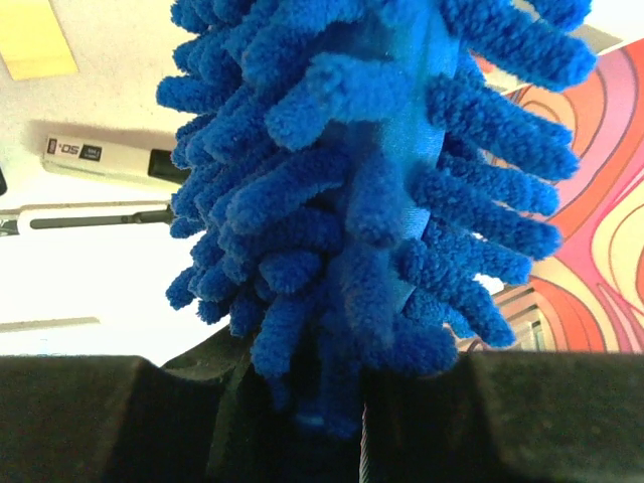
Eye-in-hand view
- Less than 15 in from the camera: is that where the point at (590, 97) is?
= no
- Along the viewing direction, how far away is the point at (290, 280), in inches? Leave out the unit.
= 2.8
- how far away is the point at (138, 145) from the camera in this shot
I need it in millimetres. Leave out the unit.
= 385
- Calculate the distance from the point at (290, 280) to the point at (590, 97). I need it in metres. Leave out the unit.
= 0.624
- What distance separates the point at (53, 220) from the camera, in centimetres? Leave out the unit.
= 34.1
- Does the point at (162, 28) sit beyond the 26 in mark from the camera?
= no
